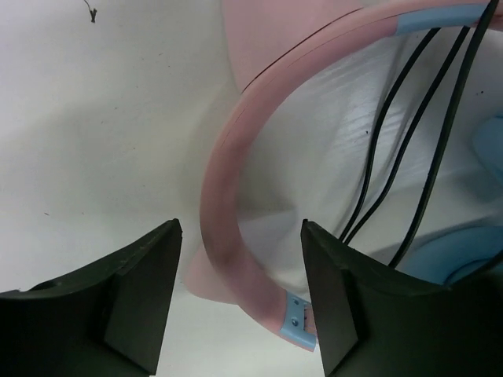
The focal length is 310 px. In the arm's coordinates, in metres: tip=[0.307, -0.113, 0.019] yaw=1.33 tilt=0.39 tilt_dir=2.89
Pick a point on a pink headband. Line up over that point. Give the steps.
Pink headband: at (287, 62)
Where the gripper would land: (240, 223)
Gap right in the image ≈ 0.018 m
Gap up in the image ≈ 0.074 m
Image right, in the arm's axes = (cos(yaw), sin(yaw)) = (cos(1.33), sin(1.33)) = (0.238, 0.971)
Image up, in the arm's axes = (-sin(yaw), cos(yaw)) = (-0.971, 0.238)
Move = gap right × image right + gap up × image up = 0.018 × (0.238, 0.971) + 0.074 × (-0.971, 0.238) = (-0.068, 0.035) m
Goal = tip + move = (0.307, -0.113) + (-0.068, 0.035) = (0.239, -0.078) m
Length of the move = √((-0.068)² + 0.035²) = 0.076 m
Lined up before the move (within 0.02 m)? 0.076 ≥ 0.02, so no
